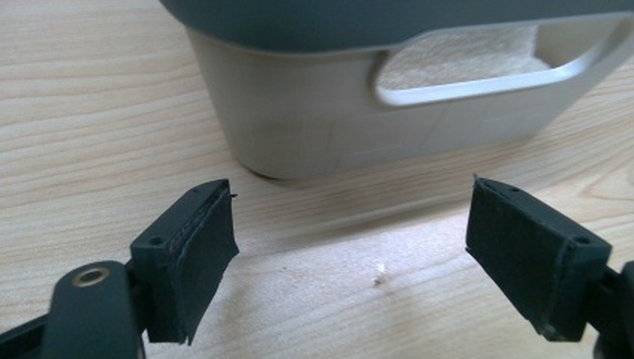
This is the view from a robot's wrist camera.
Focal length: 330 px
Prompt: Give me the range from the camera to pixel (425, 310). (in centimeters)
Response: That's 12.3 cm.

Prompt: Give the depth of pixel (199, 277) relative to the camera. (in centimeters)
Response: Its depth is about 7.5 cm.

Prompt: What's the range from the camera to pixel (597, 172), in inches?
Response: That's 6.5 in.

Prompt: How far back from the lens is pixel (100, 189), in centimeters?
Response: 13.7 cm.

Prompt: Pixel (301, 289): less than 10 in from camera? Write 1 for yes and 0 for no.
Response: 1

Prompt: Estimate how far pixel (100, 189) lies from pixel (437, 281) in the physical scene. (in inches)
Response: Straight line: 5.7 in.

